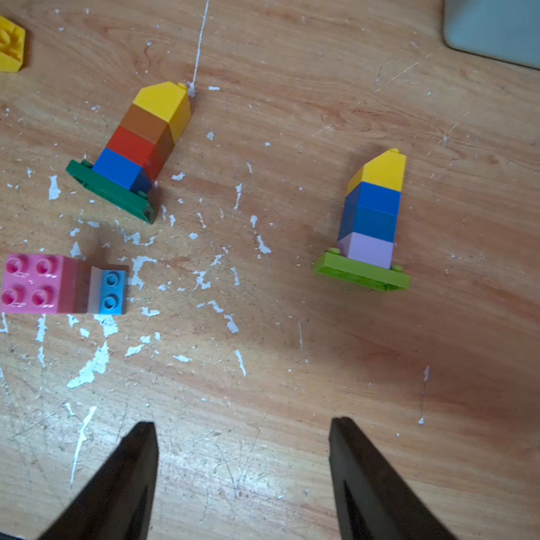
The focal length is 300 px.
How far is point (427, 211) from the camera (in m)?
0.266
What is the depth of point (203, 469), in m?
0.223
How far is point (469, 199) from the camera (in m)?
0.270
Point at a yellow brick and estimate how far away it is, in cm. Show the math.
Location: (164, 100)
Edge pixels: (158, 116), (185, 87)
Size in the image = sqrt((185 - 158)^2 + (116 - 87)^2) = 40 px
Physical size: about 3.1 cm
Depth = focal length * physical size / size in the image = 300 * 3.1 / 40 = 23.2 cm
